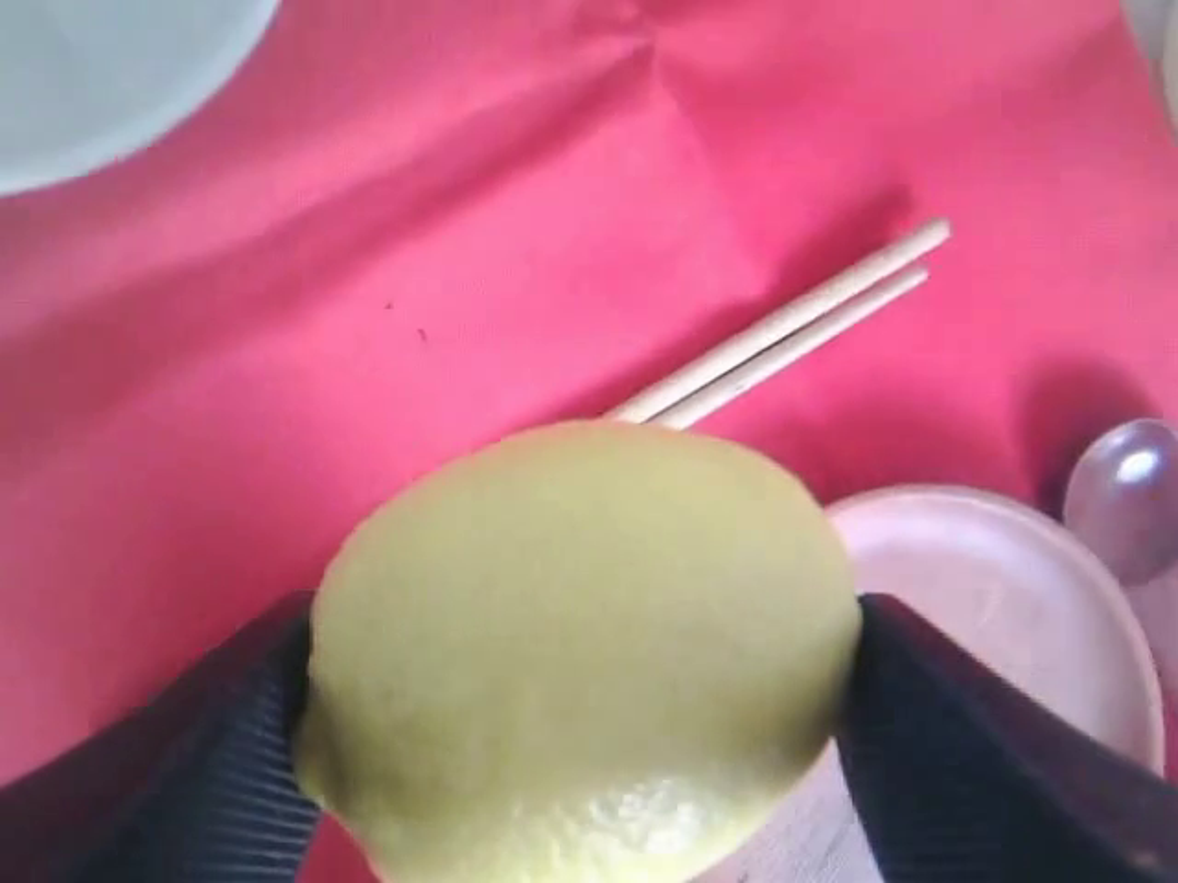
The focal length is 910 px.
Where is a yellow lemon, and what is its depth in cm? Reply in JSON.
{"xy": [580, 619], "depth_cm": 9.2}
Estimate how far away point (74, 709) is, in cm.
20.8
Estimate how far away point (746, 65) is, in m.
0.241
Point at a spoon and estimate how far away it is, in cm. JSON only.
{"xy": [1125, 499], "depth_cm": 26.3}
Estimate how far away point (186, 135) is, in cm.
21.0
